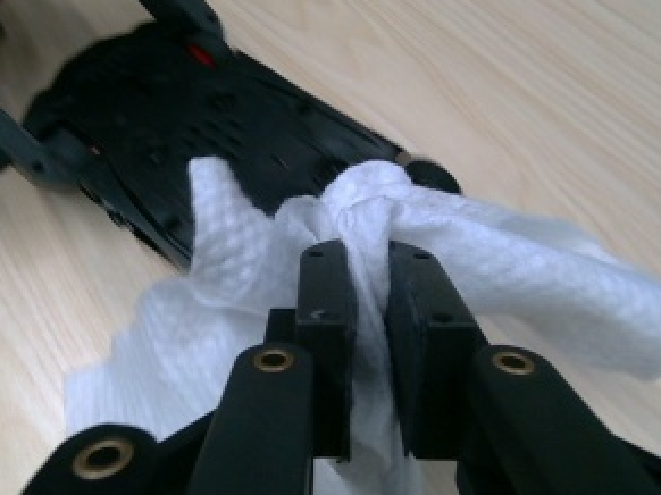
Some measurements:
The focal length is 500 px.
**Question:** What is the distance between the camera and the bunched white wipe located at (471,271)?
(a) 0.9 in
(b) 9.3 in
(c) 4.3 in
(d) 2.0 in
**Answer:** (c)

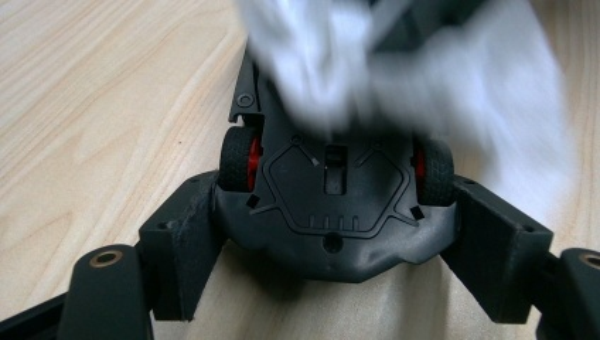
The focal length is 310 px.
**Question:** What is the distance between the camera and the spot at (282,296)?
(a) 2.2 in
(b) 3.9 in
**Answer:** (b)

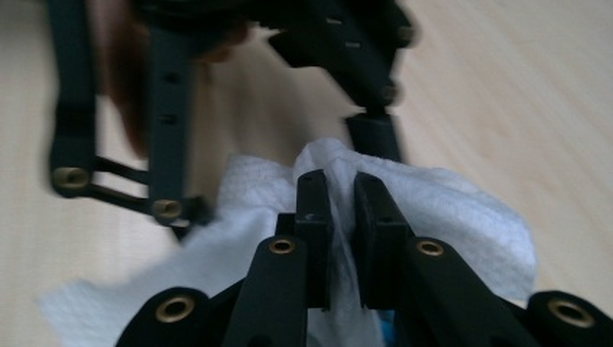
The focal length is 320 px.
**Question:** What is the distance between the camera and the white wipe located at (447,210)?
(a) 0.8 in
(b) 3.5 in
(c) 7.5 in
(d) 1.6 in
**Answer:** (b)

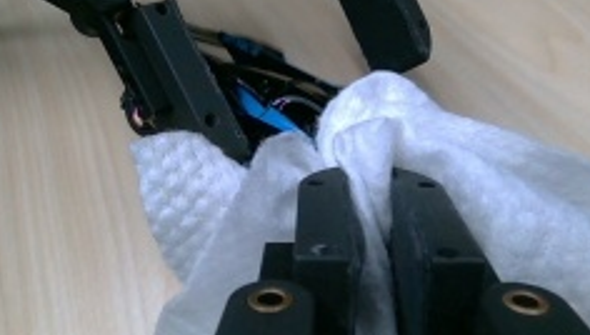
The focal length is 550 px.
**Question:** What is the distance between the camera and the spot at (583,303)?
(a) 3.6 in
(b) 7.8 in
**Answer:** (a)

